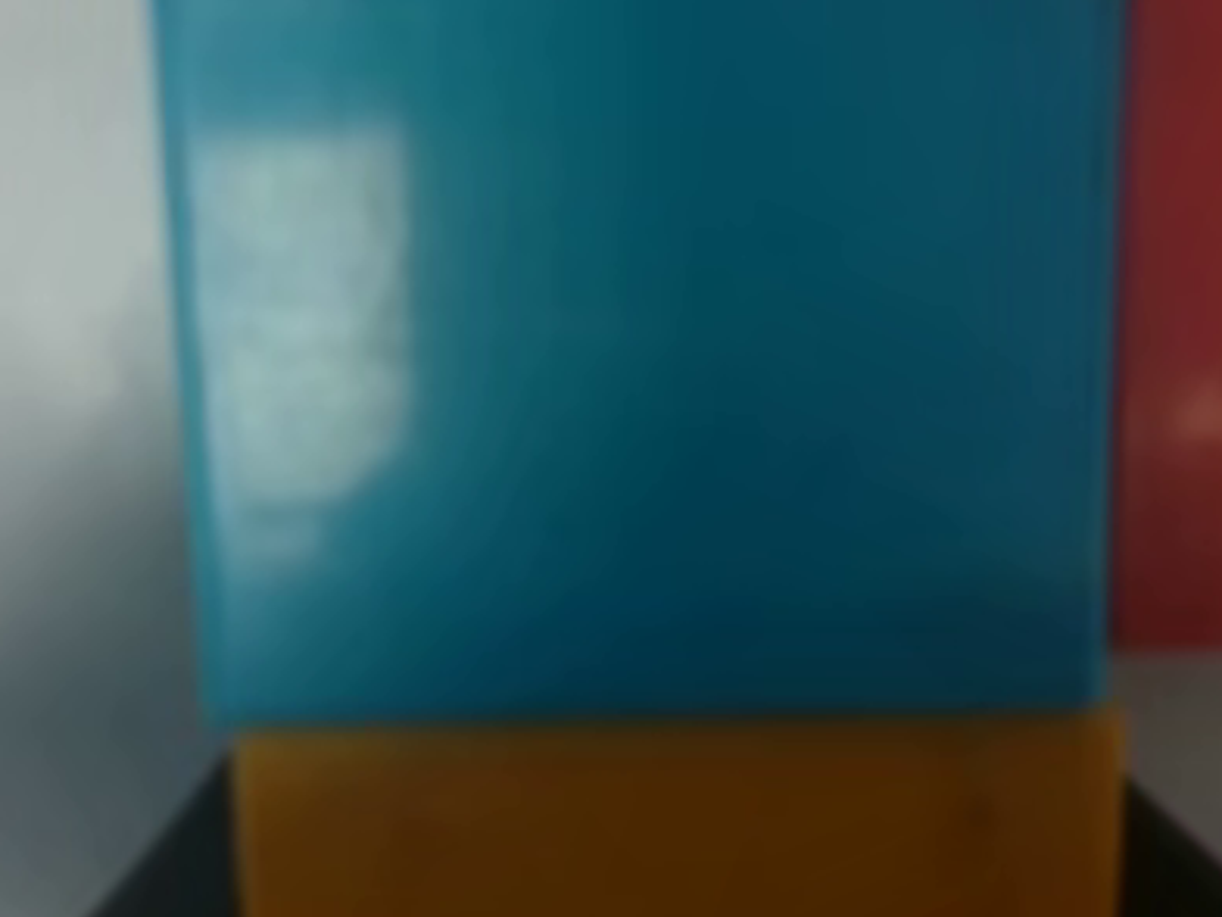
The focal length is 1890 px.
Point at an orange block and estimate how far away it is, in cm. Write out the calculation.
Location: (674, 909)
Edge pixels: (241, 899), (1114, 899)
Size in pixels = 1114 - 241 = 873 px
Real size ≈ 4.2 cm
Depth = focal length × real size / size in pixels = 1890 × 4.2 / 873 = 9.1 cm
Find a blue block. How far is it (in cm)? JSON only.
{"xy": [628, 254], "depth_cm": 8.1}
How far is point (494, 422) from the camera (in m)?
0.08
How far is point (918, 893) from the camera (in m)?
0.09
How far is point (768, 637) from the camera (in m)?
0.09
